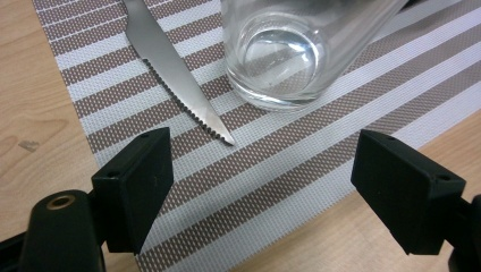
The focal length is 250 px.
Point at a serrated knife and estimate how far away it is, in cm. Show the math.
Position in the image: (176, 70)
Edge pixels: (162, 83), (186, 66)
Apparent size = √((186 - 162)² + (83 - 66)²) = 29 px
True size ≈ 1.8 cm
Depth = focal length · true size / apparent size = 250 · 1.8 / 29 = 15.5 cm
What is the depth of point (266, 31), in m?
0.162
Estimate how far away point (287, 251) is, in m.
0.120
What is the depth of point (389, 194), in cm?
7.9
